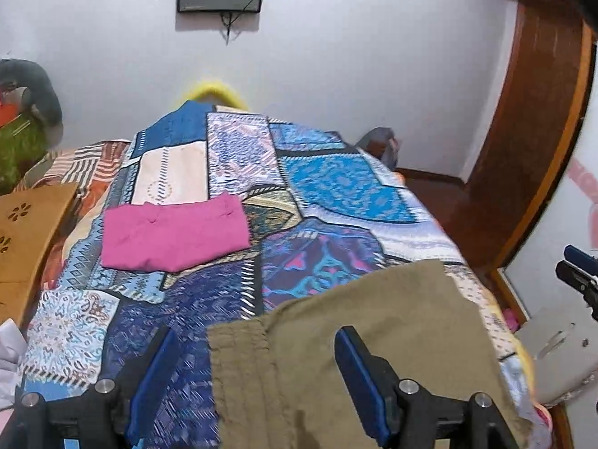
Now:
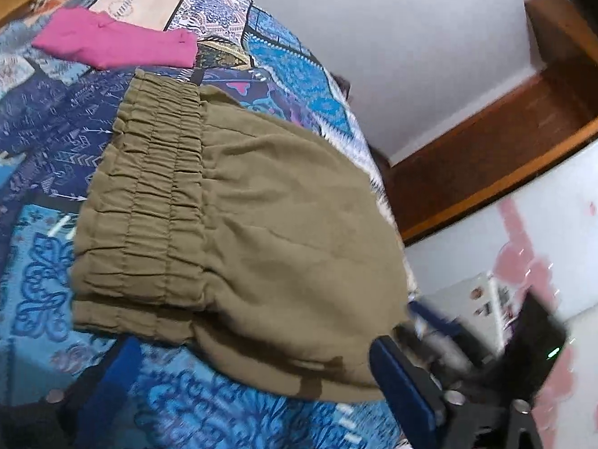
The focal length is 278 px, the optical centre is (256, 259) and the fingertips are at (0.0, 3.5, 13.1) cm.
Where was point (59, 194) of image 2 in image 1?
[197, 443]
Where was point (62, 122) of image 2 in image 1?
[172, 372]
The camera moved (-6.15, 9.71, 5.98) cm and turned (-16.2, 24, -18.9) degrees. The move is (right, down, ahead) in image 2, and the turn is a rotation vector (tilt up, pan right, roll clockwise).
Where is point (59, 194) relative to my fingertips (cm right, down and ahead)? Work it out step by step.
In image 1: (197, 443)
Lens distortion: too large to triangulate
Depth by eye: about 11.6 cm
Right of the camera: about -10.4 cm
Down from the camera: about -3.4 cm
Offset = (right, down, depth) - fingertips = (-10.4, -3.4, 11.6) - (0.0, 3.5, 13.1) = (-10.4, -6.9, -1.5) cm
Between the fingers? no
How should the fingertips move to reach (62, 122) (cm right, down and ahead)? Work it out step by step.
In image 1: (172, 372)
Lens distortion: too large to triangulate
Depth by eye: about 15.2 cm
Right of the camera: about -14.6 cm
Down from the camera: about -10.3 cm
Offset = (right, down, depth) - fingertips = (-14.6, -10.3, 15.2) - (0.0, 3.5, 13.1) = (-14.6, -13.8, 2.1) cm
Between the fingers? no
